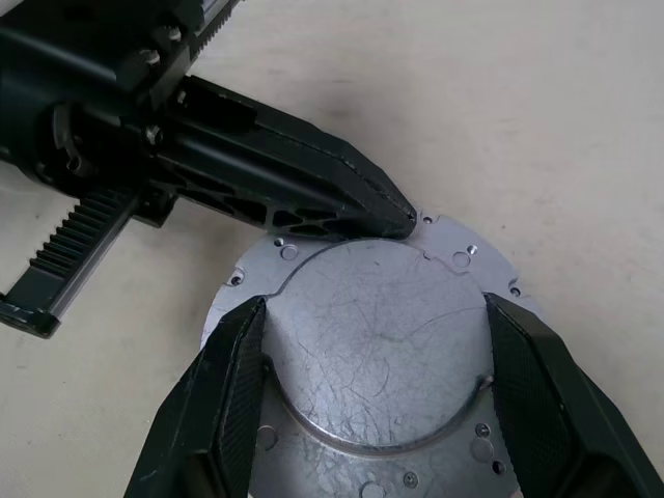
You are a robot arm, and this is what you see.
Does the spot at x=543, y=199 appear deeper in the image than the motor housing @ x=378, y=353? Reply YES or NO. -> YES.
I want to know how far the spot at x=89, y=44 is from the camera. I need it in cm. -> 8.2 cm.
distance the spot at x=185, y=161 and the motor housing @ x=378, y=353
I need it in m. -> 0.066 m.
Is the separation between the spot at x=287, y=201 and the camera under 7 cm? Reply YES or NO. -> NO.
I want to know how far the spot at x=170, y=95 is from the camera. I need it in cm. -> 10.1 cm.
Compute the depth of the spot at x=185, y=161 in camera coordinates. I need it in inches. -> 3.9 in.
